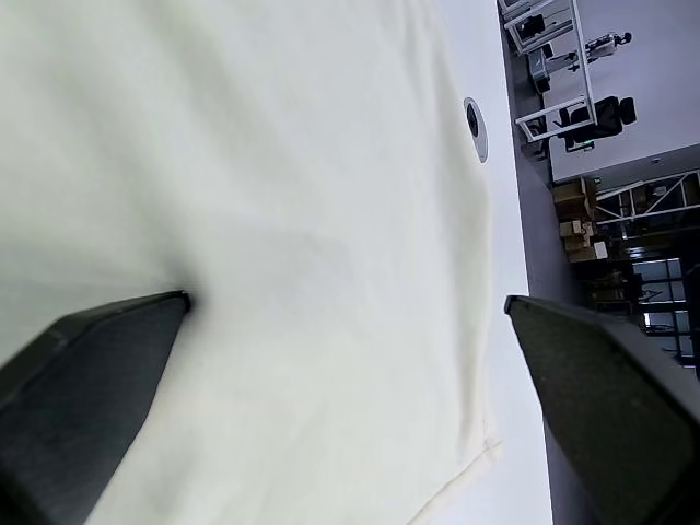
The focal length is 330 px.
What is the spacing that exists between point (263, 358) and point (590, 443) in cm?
8.5

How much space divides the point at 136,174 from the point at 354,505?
135 millimetres

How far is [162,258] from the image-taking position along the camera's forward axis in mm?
88

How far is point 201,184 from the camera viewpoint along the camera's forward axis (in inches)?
3.71

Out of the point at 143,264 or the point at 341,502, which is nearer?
the point at 143,264

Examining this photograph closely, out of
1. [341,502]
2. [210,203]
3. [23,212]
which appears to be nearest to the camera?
[23,212]

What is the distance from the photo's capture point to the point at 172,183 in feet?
0.293

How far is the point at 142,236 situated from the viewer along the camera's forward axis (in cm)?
8.5

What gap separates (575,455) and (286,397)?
3.15 inches

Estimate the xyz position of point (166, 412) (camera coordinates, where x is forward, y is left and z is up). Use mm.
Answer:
(86, 47, -34)

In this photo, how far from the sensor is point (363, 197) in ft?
0.507

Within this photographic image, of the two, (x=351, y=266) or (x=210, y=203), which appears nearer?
(x=210, y=203)

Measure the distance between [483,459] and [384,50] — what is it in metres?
0.265

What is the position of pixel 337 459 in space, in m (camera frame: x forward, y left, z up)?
(0.126, 0.004, -0.068)

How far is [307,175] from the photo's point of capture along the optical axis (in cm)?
12.6

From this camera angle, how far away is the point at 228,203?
0.326 ft

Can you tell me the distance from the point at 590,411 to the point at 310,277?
0.291 feet

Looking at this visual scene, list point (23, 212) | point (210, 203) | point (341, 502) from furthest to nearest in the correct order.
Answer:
point (341, 502), point (210, 203), point (23, 212)

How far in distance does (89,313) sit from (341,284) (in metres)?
0.089

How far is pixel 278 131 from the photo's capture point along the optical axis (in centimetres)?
11.7

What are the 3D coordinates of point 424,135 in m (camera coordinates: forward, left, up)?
(0.217, -0.050, 0.094)

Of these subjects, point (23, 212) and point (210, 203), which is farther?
point (210, 203)

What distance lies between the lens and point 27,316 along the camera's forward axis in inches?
2.76
